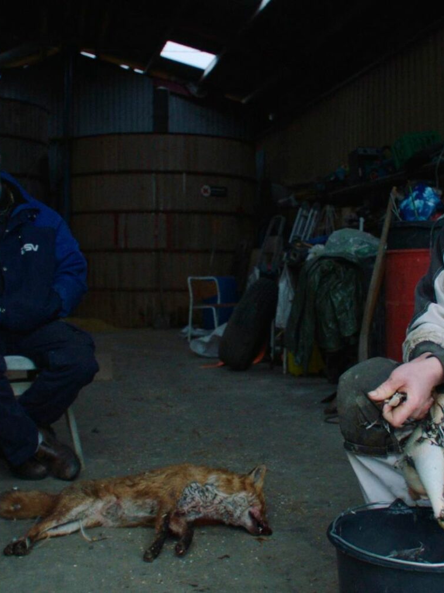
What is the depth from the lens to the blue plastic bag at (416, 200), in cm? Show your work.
Opposite edges: (399, 203), (441, 203)
Real span parallel to the image plane ≈ 26.9 cm
Span in pixels = 441 − 399 = 42 px
Focal length ≈ 740 px
Distance = focal length × real span ÷ span in pixels = 740 × 26.9 ÷ 42 = 474.0 cm
